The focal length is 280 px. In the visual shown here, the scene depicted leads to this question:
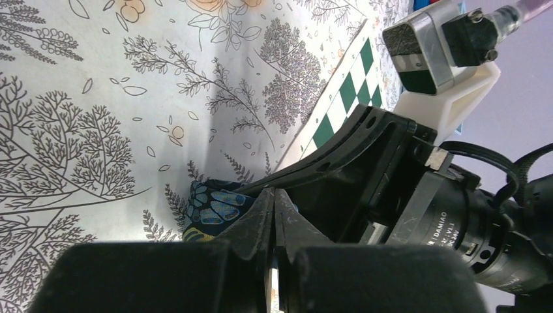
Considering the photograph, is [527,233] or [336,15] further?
[336,15]

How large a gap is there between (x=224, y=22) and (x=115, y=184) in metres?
0.117

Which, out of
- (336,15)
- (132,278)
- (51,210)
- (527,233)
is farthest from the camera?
(336,15)

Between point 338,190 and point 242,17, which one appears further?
point 242,17

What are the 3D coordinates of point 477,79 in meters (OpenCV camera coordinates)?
(0.097, -0.039, 0.135)

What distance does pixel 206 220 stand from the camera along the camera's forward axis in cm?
16.1

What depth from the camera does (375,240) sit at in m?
0.141

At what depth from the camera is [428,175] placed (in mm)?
127

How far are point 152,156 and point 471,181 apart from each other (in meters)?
0.176

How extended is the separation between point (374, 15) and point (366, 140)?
0.315 m

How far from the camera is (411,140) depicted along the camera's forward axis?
0.442 ft

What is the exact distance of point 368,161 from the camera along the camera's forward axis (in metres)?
0.145

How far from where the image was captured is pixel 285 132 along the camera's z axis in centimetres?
24.3

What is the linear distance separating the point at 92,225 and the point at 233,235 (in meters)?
0.087

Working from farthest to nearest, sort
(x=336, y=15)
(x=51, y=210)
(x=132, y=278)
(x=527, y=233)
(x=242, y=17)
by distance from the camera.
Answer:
(x=336, y=15)
(x=242, y=17)
(x=527, y=233)
(x=51, y=210)
(x=132, y=278)

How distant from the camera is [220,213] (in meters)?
0.159

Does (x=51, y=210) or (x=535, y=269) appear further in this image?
(x=535, y=269)

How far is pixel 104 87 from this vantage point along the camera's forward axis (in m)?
0.127

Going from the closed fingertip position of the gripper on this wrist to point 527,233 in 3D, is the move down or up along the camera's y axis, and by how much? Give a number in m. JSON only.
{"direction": "down", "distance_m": 0.020}

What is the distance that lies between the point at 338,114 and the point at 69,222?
266mm

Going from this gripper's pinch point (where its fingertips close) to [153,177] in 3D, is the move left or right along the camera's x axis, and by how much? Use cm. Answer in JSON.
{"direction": "left", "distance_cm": 6.5}

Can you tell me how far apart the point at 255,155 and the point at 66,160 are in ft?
0.402

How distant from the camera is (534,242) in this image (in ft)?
0.465

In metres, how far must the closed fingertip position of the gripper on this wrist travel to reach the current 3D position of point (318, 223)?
0.034

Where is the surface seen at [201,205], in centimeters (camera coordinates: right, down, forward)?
(-4.5, 2.7, 16.4)

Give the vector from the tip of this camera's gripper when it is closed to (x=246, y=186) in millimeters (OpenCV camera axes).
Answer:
(-17, -2, 25)

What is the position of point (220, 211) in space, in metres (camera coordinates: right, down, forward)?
(-0.033, 0.030, 0.160)
